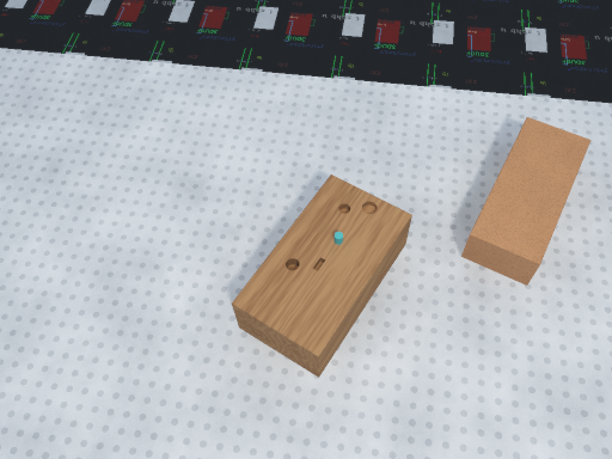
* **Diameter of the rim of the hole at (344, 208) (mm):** 10
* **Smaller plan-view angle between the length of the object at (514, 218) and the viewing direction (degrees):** 32
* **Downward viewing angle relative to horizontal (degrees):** 59
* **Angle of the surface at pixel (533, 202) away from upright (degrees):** 90
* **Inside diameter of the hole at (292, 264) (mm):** 11
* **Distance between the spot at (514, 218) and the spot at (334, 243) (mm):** 154
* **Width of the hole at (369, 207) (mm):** 13
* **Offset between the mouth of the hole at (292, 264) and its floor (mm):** 10
